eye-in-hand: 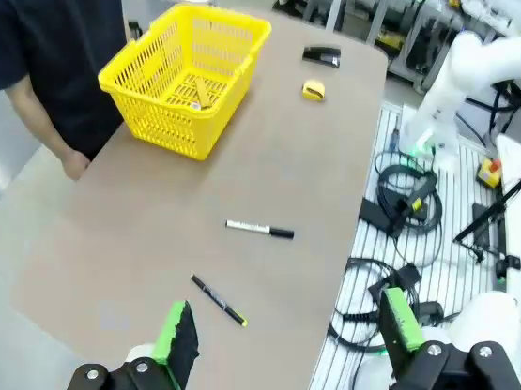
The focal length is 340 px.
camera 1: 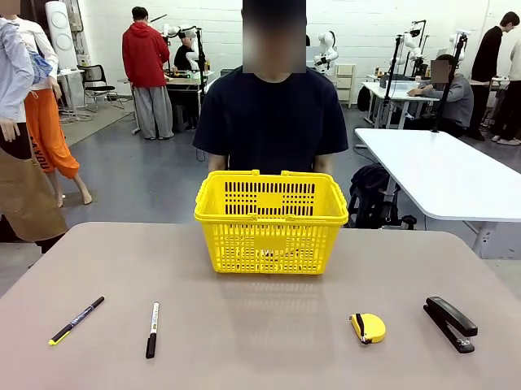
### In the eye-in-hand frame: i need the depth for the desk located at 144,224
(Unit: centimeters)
Roughly 64.7 centimetres from the viewpoint.

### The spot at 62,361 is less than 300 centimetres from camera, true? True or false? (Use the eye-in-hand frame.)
True

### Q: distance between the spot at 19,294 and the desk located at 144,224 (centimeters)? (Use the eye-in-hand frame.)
About 30.1 centimetres, straight-line.

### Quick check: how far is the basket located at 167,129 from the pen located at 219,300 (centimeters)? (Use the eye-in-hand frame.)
~34.3 centimetres

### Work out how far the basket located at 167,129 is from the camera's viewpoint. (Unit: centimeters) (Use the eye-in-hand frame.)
Approximately 65.0 centimetres.

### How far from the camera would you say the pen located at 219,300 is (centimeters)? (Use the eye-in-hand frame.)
That's 58.1 centimetres.

